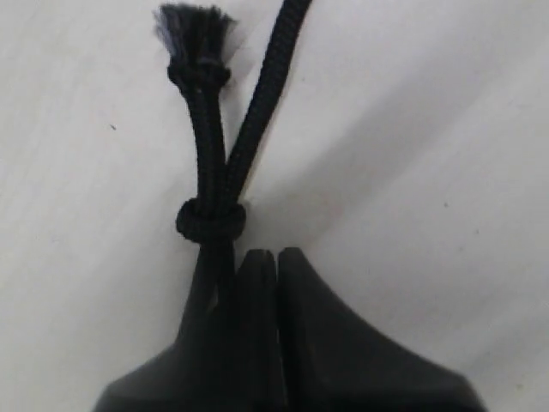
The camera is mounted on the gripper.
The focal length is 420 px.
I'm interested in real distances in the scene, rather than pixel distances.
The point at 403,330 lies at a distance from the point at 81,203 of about 11.5 cm.
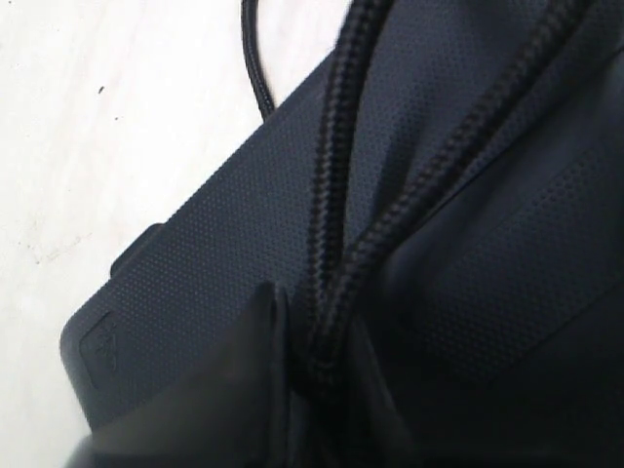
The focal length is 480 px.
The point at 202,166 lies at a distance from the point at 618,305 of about 17.6 cm.
